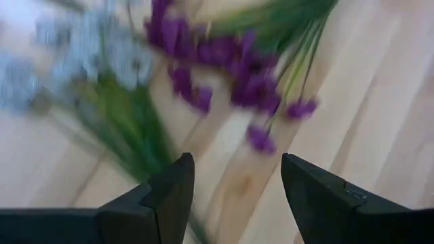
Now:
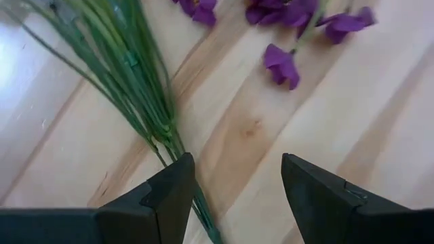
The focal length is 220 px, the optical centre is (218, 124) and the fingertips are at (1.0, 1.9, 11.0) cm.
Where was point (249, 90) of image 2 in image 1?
[239, 157]
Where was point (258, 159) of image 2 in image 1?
[250, 212]
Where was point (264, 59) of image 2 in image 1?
[249, 133]
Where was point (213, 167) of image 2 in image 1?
[216, 223]
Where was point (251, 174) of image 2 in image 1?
[247, 224]
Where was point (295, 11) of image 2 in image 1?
[267, 98]
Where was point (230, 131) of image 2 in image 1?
[226, 192]
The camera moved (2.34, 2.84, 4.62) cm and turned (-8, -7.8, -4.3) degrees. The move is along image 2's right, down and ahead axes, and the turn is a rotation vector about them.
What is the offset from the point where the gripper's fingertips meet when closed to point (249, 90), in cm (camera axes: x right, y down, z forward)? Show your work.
In image 1: (239, 157)
Lens distortion: small
Corrected for the turn = (239, 157) rotated by (8, 7.8, 4.3) degrees = (268, 129)
Parallax in y = 129 - 90 = 39 px
Pixels from centre = 129 - 124 = 5 px
Depth = (focal length · move down - pixels from centre · move ahead) / parallax = (220 · 2.84 - 5 · 4.62) / 39 = (624.8 - 23.1) / 39 = 601.7 / 39 = 15.4 cm
Right of the camera = (x - centre x) · depth / focal length = (249 - 218) · 15.4 / 220 = 2.2 cm
Down from the camera = (y - centre y) · depth / focal length = (90 - 124) · 15.4 / 220 = -2.4 cm
Offset = (right, down, depth) - fingertips = (2.2, -2.4, 15.4) - (1.0, 1.9, 11.0) = (1.2, -4.3, 4.4) cm
Between the fingers? no
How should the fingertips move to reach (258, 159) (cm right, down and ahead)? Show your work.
In image 1: (250, 212)
Lens distortion: small
Corrected for the turn = (250, 212) rotated by (8, 7.8, 4.3) degrees = (274, 183)
Parallax in y = 183 - 159 = 24 px
Pixels from centre = 183 - 124 = 59 px
Depth = (focal length · move down - pixels from centre · move ahead) / parallax = (220 · 2.84 - 59 · 4.62) / 24 = (624.8 - 272.58) / 24 = 352.22 / 24 = 14.7 cm
Right of the camera = (x - centre x) · depth / focal length = (258 - 218) · 14.7 / 220 = 2.7 cm
Down from the camera = (y - centre y) · depth / focal length = (159 - 124) · 14.7 / 220 = 2.3 cm
Offset = (right, down, depth) - fingertips = (2.7, 2.3, 14.7) - (1.0, 1.9, 11.0) = (1.7, 0.4, 3.7) cm
Between the fingers? no
